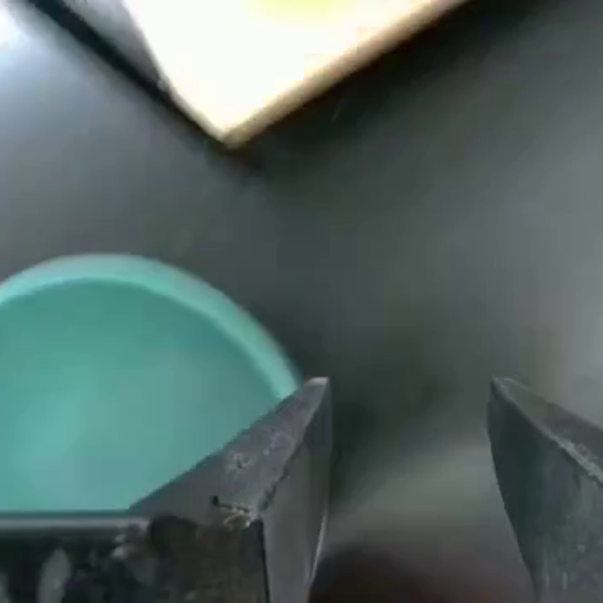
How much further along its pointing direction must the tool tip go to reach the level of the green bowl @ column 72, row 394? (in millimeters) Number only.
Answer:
90
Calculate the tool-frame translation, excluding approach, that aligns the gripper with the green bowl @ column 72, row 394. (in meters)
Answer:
left: 0.124, then down: 0.049
